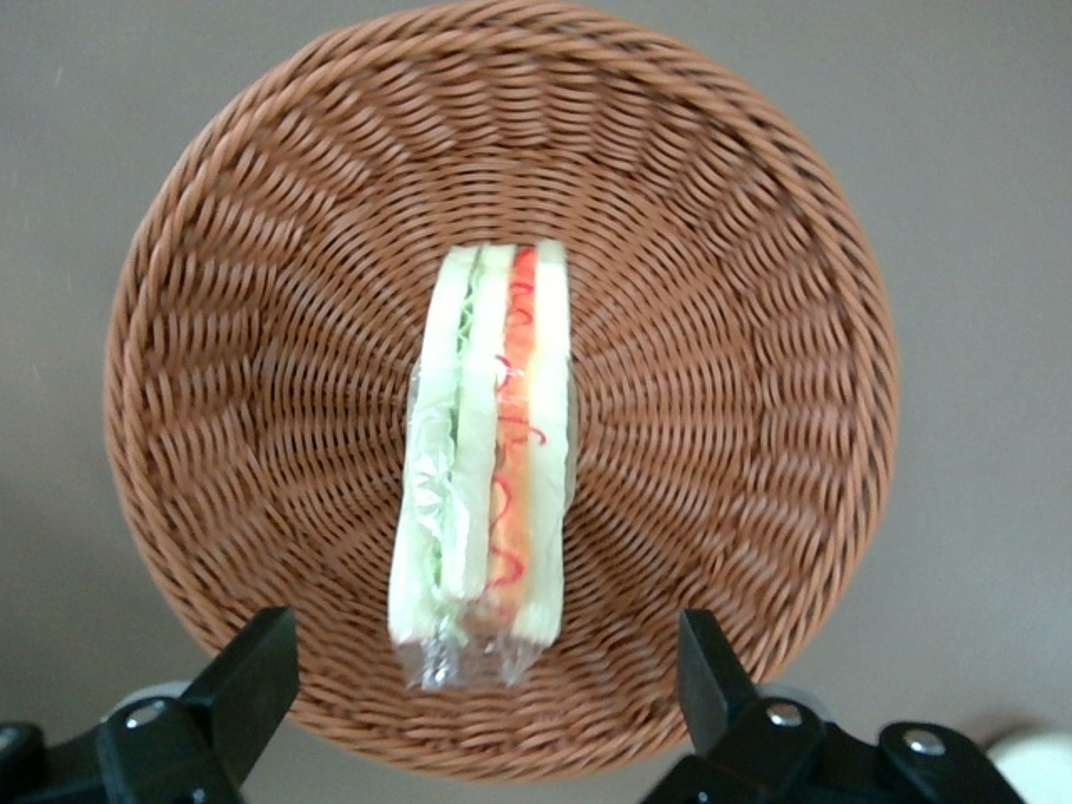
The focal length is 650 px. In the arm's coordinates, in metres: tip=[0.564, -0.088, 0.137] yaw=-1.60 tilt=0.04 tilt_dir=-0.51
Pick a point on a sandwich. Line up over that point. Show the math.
Sandwich: at (484, 463)
Going straight down, the gripper lands at: (494, 599)
Error right in the picture ≈ -0.002 m
Error up in the picture ≈ 0.035 m
Picture right, in the arm's axes = (cos(yaw), sin(yaw)) = (cos(-1.60), sin(-1.60)) = (-0.029, -1.000)
Picture up, in the arm's axes = (-sin(yaw), cos(yaw)) = (1.000, -0.029)
Move = error right * picture right + error up * picture up = -0.002 * (-0.029, -1.000) + 0.035 * (1.000, -0.029) = (0.035, 0.001) m
New position = tip + move = (0.564, -0.088) + (0.035, 0.001) = (0.599, -0.087) m
Length of the move = sqrt(0.035^2 + 0.001^2) = 0.035 m
Already lined up (within 0.02 m)? 0.035 >= 0.02, so no
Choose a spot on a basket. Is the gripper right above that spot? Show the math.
Basket: at (654, 394)
Going straight down, the gripper lands at: (494, 599)
Error right in the picture ≈ 0.065 m
Error up in the picture ≈ 0.043 m
Picture right, in the arm's axes = (cos(yaw), sin(yaw)) = (cos(-1.60), sin(-1.60)) = (-0.029, -1.000)
Picture up, in the arm's axes = (-sin(yaw), cos(yaw)) = (1.000, -0.029)
Move = error right * picture right + error up * picture up = 0.065 * (-0.029, -1.000) + 0.043 * (1.000, -0.029) = (0.041, -0.066) m
New position = tip + move = (0.564, -0.088) + (0.041, -0.066) = (0.605, -0.154) m
Length of the move = sqrt(0.041^2 + (-0.066)^2) = 0.078 m
Lined up (within 0.02 m)? 0.078 >= 0.02, so no
